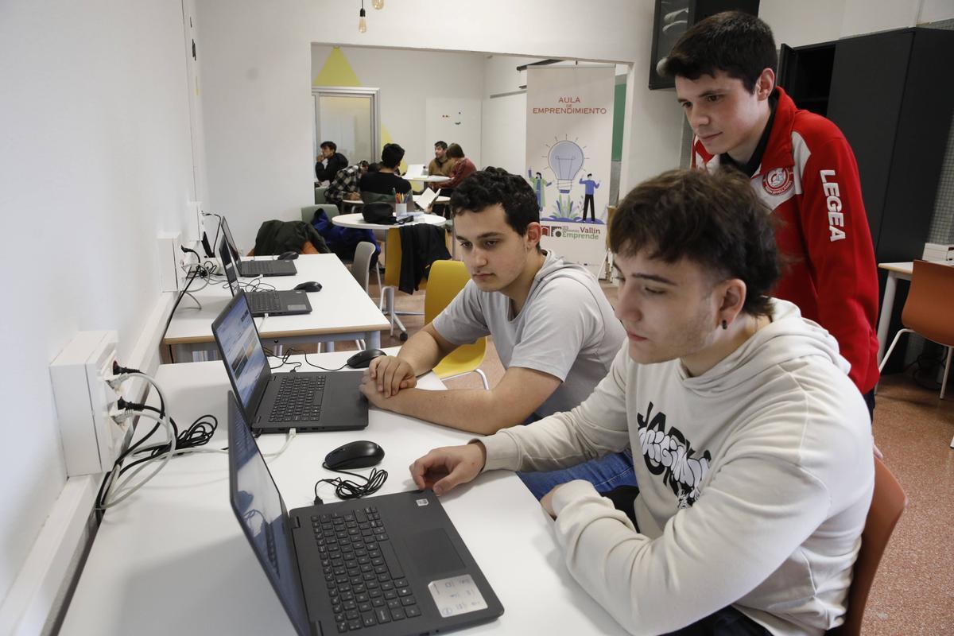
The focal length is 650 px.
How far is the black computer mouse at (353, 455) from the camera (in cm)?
132.0
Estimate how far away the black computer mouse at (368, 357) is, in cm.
191.3
